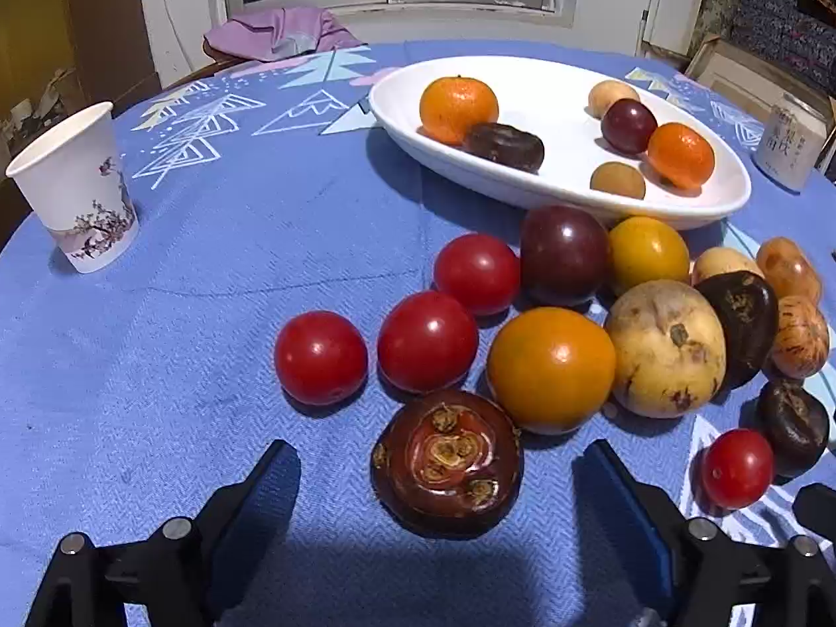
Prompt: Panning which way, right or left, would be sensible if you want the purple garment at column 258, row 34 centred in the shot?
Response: left

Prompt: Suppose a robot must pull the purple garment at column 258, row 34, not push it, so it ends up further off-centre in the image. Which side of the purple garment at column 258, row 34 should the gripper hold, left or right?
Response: left

